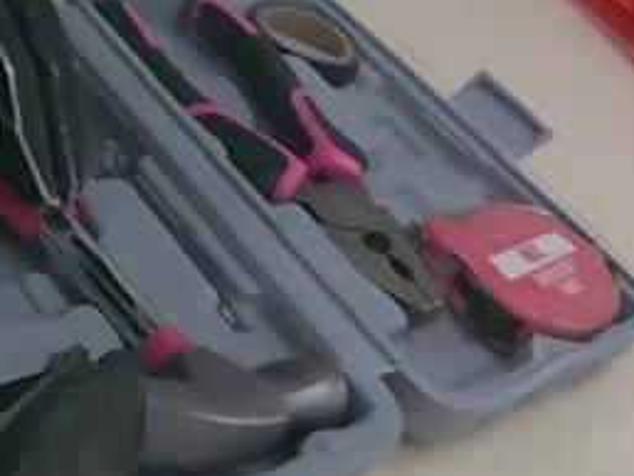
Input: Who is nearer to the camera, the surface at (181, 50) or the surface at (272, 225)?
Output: the surface at (272, 225)
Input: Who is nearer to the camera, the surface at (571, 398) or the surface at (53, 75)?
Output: the surface at (53, 75)
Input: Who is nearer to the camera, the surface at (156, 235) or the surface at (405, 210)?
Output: the surface at (156, 235)
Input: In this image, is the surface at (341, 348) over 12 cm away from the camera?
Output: yes
